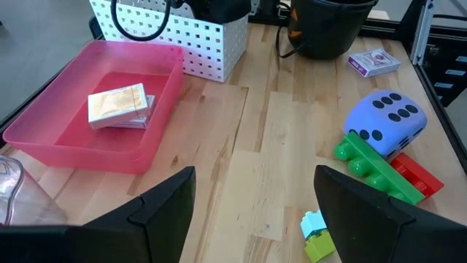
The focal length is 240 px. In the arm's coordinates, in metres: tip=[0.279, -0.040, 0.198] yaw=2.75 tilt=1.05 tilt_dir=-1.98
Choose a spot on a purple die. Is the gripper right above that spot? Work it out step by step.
Purple die: at (387, 119)
Going straight down, the gripper lands: below the picture
Gap right in the picture: about 0.204 m
Gap up in the picture: about 0.169 m
Picture right, in the arm's axes = (cos(yaw), sin(yaw)) = (cos(2.75), sin(2.75)) = (-0.924, 0.382)
Picture up, in the arm's axes = (-sin(yaw), cos(yaw)) = (-0.382, -0.924)
Move = gap right * picture right + gap up * picture up = 0.204 * (-0.924, 0.382) + 0.169 * (-0.382, -0.924) = (-0.253, -0.078) m
Goal = tip + move = (0.279, -0.040) + (-0.253, -0.078) = (0.026, -0.118) m
Length of the move = sqrt((-0.253)^2 + (-0.078)^2) = 0.265 m
Lined up (within 0.02 m)? 0.265 >= 0.02, so no
